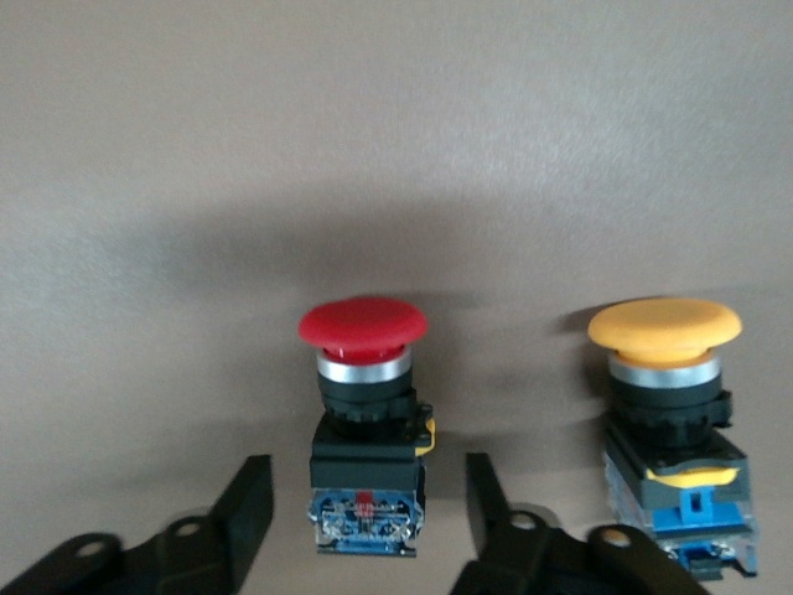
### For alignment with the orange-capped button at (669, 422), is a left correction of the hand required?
no

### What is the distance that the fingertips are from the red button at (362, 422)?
approx. 29 millimeters

